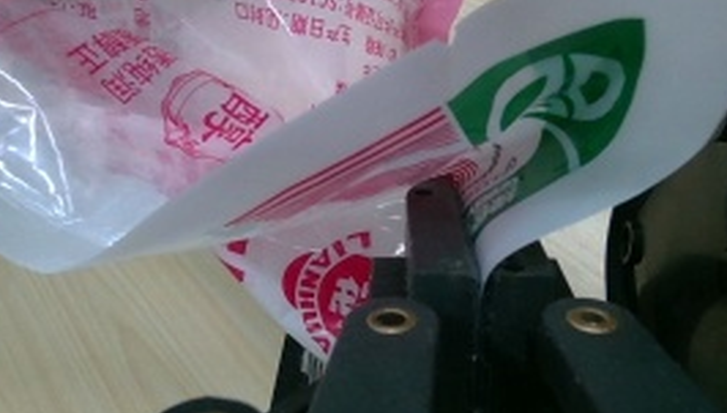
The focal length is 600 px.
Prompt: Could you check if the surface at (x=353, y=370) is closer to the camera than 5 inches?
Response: Yes

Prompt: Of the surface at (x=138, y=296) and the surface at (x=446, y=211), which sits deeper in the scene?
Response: The surface at (x=138, y=296)

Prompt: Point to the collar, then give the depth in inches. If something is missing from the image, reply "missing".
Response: missing

